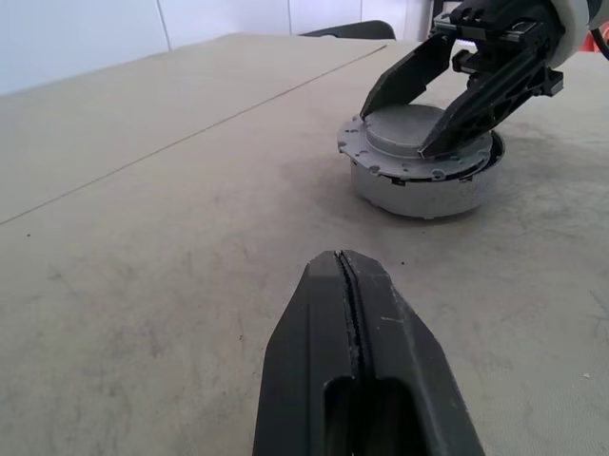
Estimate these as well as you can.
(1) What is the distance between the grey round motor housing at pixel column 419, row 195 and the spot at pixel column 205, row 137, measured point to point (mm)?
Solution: About 198 mm
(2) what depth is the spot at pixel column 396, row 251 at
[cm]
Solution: About 18 cm
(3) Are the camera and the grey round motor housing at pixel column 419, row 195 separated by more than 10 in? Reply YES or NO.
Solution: NO
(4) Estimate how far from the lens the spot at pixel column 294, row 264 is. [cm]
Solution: About 18 cm
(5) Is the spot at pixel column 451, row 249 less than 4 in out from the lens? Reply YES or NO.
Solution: NO
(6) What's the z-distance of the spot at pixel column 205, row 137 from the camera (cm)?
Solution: About 31 cm
